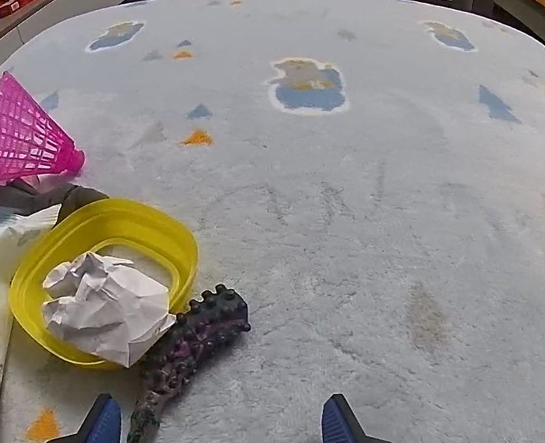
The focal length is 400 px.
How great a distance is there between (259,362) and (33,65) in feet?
1.313

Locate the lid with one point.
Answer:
[105,248]

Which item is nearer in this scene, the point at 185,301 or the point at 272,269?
the point at 185,301

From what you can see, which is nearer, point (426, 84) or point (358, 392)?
point (358, 392)

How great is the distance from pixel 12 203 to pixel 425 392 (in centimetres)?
19.8

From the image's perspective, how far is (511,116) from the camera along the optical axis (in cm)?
26.8

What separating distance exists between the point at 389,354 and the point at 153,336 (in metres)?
0.085

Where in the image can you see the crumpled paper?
(105, 307)

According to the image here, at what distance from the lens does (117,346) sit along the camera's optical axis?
11.7 cm

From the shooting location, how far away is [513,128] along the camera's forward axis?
0.255m

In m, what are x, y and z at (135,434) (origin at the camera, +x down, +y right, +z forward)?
(0.067, -0.044, 0.111)

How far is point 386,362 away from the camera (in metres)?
0.137

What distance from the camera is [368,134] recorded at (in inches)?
9.21

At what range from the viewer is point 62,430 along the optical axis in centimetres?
11.6

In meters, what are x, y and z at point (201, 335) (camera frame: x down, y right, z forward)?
(0.038, -0.024, 0.132)

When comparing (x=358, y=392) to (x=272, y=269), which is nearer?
(x=358, y=392)

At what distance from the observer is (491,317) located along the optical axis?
0.150 meters

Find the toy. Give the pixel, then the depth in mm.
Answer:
[187,350], 128 mm

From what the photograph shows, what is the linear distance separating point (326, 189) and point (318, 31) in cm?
23.4

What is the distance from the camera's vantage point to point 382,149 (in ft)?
0.735
